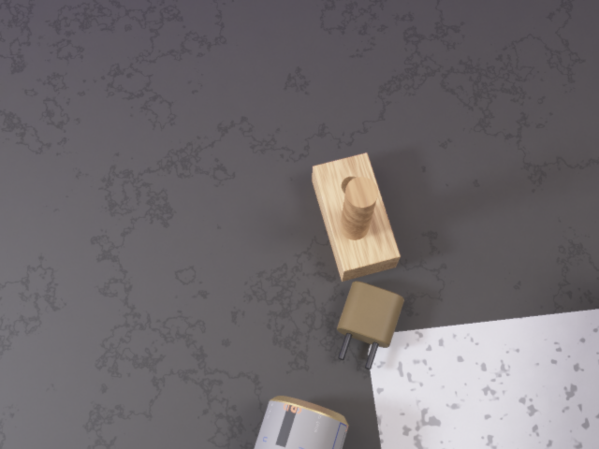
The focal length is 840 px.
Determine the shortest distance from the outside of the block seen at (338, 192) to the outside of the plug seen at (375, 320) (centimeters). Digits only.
0.6
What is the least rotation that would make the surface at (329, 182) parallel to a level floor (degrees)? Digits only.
0
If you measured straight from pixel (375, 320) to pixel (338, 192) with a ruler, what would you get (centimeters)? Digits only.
9.3
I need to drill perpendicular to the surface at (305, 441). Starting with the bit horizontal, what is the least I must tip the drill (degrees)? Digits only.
83
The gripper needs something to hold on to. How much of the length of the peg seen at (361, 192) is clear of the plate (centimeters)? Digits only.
6.8
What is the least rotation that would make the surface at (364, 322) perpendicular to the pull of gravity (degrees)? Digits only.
0
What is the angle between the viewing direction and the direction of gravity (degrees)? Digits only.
18
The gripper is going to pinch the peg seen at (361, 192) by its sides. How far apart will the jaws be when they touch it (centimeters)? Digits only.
2.0
